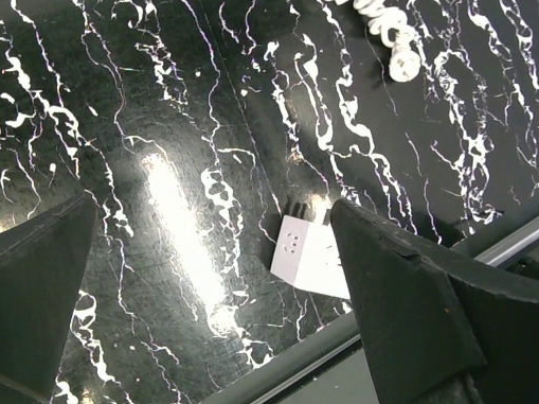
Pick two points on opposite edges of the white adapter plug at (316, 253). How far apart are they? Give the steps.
True size ≈ 5.9 cm
Endpoints: (307, 291), (323, 225)
Size in the image = √((323 - 307)² + (291 - 225)²) = 68 px
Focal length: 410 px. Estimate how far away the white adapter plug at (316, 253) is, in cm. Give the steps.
Distance = focal length · true size / size in the image = 410 · 5.9 / 68 = 35.6 cm
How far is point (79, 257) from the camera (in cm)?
13.3
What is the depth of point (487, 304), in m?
0.066
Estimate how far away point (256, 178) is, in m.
0.408
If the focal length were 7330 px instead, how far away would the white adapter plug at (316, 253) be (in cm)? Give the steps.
Distance = focal length · true size / size in the image = 7330 · 5.9 / 68 = 636.0 cm
